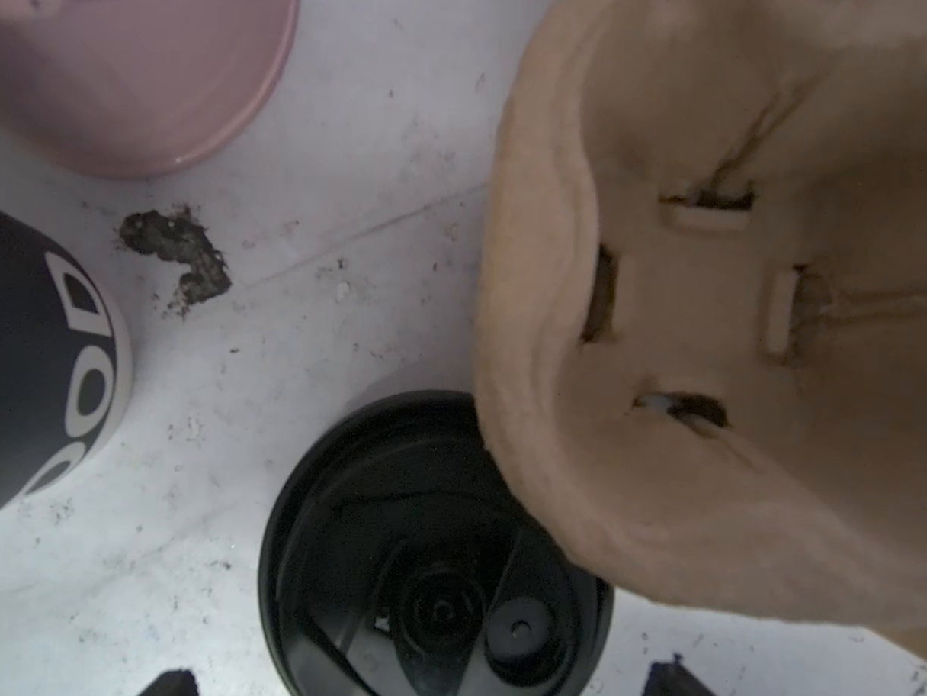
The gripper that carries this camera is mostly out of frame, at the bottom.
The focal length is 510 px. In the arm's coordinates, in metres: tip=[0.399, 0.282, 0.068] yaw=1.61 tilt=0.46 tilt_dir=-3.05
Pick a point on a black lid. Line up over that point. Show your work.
Black lid: pixel (434, 583)
Where the gripper would land: (414, 638)
Error right in the picture ≈ 0.004 m
Error up in the picture ≈ 0.012 m
Picture right, in the arm's axes = (cos(yaw), sin(yaw)) = (cos(1.61), sin(1.61)) = (-0.039, 0.999)
Picture up, in the arm's axes = (-sin(yaw), cos(yaw)) = (-0.999, -0.039)
Move = error right * picture right + error up * picture up = 0.004 * (-0.039, 0.999) + 0.012 * (-0.999, -0.039) = (-0.012, 0.004) m
Goal = tip + move = (0.399, 0.282) + (-0.012, 0.004) = (0.387, 0.286) m
Distance to move = sqrt((-0.012)^2 + 0.004^2) = 0.013 m
Lined up already (within 0.02 m)? 0.013 < 0.02, so yes
